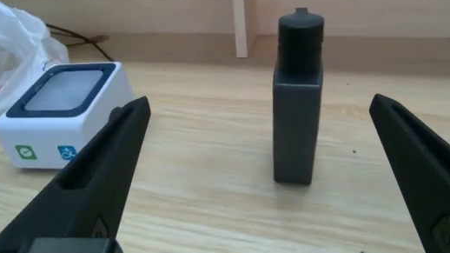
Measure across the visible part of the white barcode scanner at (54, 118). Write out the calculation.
Physical span: about 14.6 cm
Endpoints: (11, 161), (113, 62)
Span in pixels = sqrt((113 - 11)^2 + (161 - 62)^2) = 142 px
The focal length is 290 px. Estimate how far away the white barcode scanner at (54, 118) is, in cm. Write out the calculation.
Depth = focal length * physical span / span in pixels = 290 * 14.6 / 142 = 29.8 cm
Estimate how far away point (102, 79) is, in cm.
31.2
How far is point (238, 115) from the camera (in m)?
0.350
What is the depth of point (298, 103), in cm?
20.3
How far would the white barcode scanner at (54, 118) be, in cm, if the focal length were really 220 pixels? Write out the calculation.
Depth = focal length * physical span / span in pixels = 220 * 14.6 / 142 = 22.6 cm
